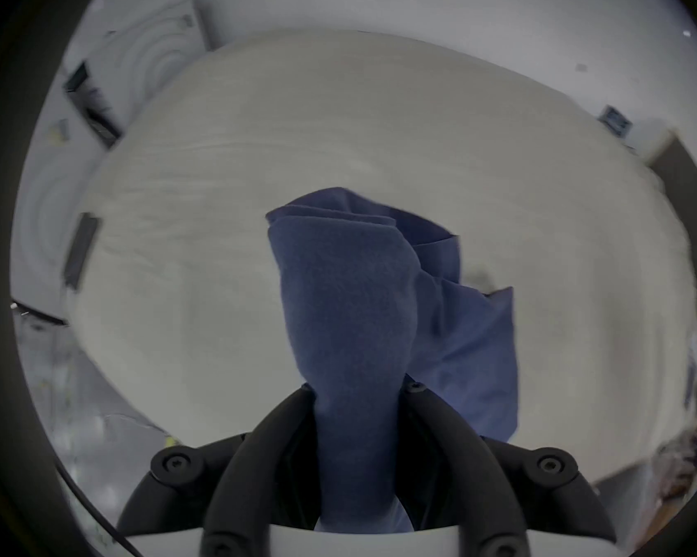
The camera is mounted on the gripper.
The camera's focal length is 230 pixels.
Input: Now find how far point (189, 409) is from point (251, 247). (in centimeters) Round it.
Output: 19 cm
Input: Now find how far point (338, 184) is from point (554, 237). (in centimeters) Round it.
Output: 29 cm
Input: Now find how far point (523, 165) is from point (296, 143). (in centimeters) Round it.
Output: 35 cm
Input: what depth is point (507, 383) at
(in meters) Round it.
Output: 0.18 m
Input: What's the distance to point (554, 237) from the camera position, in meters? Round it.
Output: 0.23 m
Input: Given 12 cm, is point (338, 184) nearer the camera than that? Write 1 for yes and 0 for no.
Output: 0
